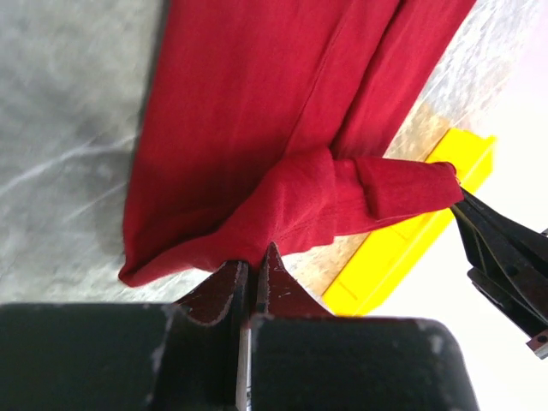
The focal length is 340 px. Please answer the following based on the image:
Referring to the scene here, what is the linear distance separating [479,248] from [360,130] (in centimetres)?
14.3

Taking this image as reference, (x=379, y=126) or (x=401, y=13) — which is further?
(x=379, y=126)

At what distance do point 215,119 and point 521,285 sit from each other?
0.238 meters

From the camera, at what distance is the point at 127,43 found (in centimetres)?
12.9

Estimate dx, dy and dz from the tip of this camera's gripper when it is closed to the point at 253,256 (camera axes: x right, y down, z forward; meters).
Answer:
(-0.001, 0.000, -0.030)

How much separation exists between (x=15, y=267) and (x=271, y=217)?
0.123 metres

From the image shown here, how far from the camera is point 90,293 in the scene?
0.649ft

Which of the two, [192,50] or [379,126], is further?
[379,126]

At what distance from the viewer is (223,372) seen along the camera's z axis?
0.058 meters

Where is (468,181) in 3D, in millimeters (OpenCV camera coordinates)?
(352, -48, 598)

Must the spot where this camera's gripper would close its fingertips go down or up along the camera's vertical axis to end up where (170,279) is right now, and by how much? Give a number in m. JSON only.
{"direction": "down", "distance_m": 0.035}

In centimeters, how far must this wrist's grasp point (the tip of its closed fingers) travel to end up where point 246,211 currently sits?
1.7

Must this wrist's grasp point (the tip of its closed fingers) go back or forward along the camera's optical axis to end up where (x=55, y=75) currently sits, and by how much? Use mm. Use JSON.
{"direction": "back", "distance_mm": 30}

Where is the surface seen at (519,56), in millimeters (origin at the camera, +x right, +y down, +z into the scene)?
(377, -230, 507)

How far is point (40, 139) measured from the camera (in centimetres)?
12.9

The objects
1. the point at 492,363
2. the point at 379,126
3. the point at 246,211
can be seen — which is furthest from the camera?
the point at 492,363

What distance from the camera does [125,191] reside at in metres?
0.171

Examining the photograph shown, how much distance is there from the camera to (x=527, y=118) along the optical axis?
596 mm

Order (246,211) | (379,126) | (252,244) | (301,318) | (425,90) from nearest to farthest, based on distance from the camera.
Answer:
(301,318) < (252,244) < (246,211) < (379,126) < (425,90)

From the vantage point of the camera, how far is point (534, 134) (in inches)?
24.07

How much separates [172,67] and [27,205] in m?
0.085

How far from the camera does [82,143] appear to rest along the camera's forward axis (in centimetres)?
14.1

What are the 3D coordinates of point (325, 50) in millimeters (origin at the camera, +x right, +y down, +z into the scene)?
(32, -95, 201)

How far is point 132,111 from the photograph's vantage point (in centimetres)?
14.7

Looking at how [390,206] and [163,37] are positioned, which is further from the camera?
[390,206]

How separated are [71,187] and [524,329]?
1.029ft

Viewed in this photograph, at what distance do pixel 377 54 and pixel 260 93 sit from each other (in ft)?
0.344
